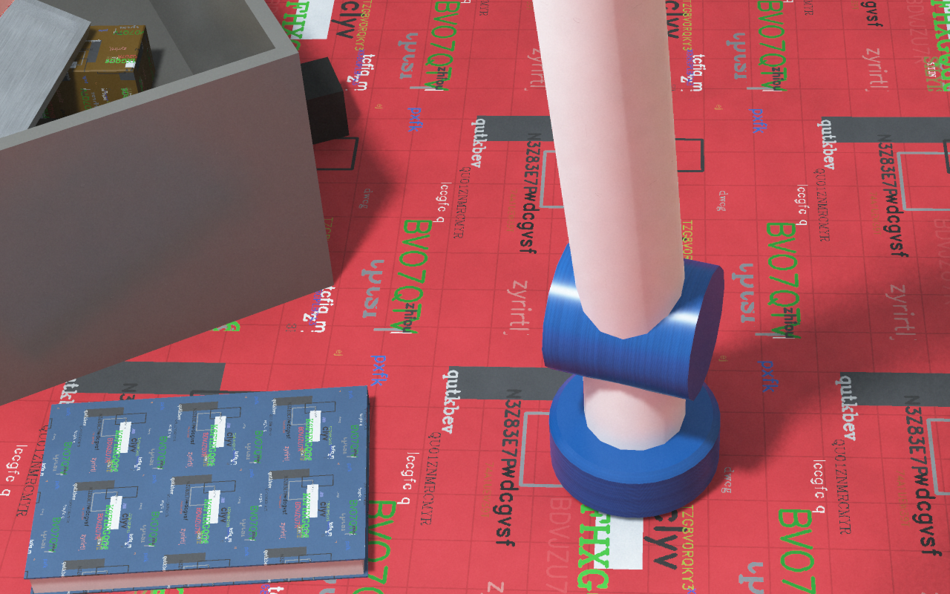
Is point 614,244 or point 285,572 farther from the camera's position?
point 285,572

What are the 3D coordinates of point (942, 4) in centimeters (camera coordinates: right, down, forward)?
(30.4, -19.0, 131.0)

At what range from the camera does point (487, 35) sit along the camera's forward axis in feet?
4.32

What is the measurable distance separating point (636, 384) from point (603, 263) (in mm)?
90

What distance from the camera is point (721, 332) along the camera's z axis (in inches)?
43.93

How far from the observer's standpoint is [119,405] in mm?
1082

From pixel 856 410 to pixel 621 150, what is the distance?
0.30 metres

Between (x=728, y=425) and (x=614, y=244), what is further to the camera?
(x=728, y=425)

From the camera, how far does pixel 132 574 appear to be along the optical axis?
1.01 meters

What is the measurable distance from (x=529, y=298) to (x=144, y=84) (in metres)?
0.30

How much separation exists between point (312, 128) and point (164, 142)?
21.0 cm

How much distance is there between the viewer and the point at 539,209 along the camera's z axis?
1.20 meters

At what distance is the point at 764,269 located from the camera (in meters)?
1.15

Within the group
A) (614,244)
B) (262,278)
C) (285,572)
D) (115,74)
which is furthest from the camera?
(115,74)

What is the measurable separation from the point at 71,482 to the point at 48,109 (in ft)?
1.04

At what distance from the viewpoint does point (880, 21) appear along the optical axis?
130.1 centimetres

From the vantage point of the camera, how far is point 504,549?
3.342 ft

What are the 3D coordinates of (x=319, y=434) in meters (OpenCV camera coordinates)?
(-0.082, 0.072, 1.059)

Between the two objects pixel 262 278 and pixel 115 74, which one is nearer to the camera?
pixel 262 278

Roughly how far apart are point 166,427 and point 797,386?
13.34 inches

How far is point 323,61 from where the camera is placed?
4.096ft

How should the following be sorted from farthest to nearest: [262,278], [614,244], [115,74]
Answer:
[115,74] → [262,278] → [614,244]

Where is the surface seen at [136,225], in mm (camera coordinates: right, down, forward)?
(-179, -38, 1067)
